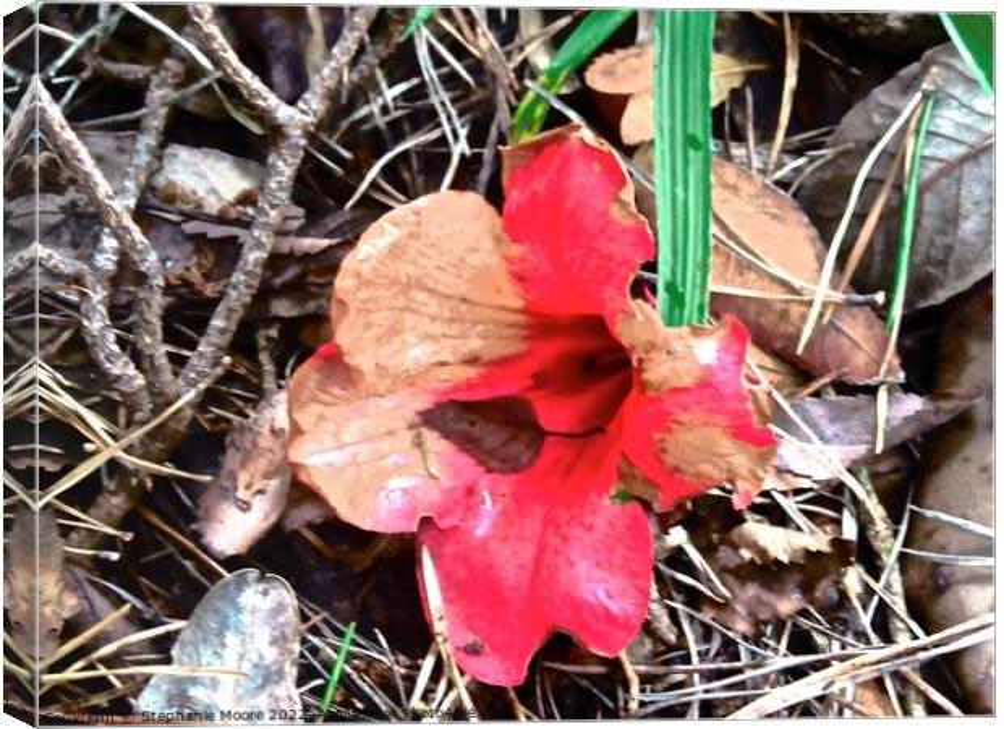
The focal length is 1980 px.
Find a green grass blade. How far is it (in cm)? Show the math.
Location: (682, 162)
Opposite edges: (682, 10), (682, 324)
Span in the image = 324 - 10 = 314 px
Real span ≈ 4.1 cm
Distance from the camera = focal length × real span / span in the image = 1980 × 4.1 / 314 = 25.9 cm
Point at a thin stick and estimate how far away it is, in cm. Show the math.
Location: (847, 221)
Opposite edges: (795, 350), (918, 91)
Span in the image = √((918 - 795)² + (350 - 91)²) = 287 px
Real span ≈ 3.8 cm
Distance from the camera = focal length × real span / span in the image = 1980 × 3.8 / 287 = 26.2 cm
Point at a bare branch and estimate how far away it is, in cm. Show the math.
Location: (123, 237)
Opposite edges: (39, 85), (172, 389)
Span in the image = √((172 - 39)² + (389 - 85)²) = 332 px
Real span ≈ 4.3 cm
Distance from the camera = focal length × real span / span in the image = 1980 × 4.3 / 332 = 25.6 cm
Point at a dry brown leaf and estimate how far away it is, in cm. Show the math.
Location: (959, 496)
Opposite edges: (965, 295), (972, 707)
Span in the image = √((972 - 965)² + (707 - 295)²) = 412 px
Real span ≈ 5.5 cm
Distance from the camera = focal length × real span / span in the image = 1980 × 5.5 / 412 = 26.4 cm
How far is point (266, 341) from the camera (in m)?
0.258
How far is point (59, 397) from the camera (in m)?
0.256
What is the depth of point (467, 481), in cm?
25.6
